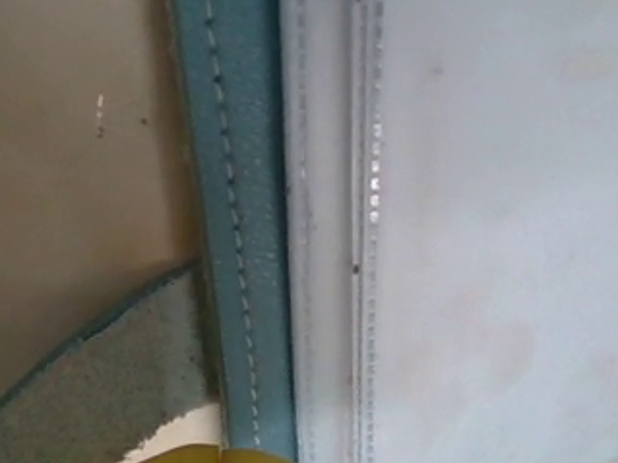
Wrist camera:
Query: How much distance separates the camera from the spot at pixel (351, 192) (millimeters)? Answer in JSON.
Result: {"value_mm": 86}
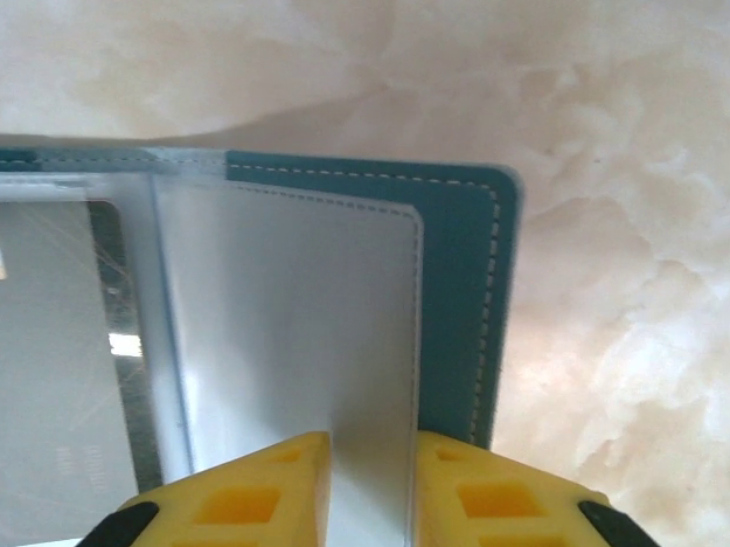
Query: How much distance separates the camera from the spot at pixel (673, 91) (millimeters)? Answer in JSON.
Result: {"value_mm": 119}
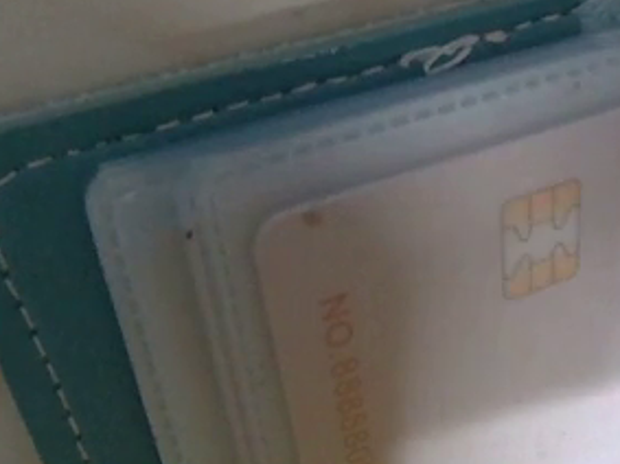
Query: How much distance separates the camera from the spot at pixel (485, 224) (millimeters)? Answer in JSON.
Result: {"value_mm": 77}
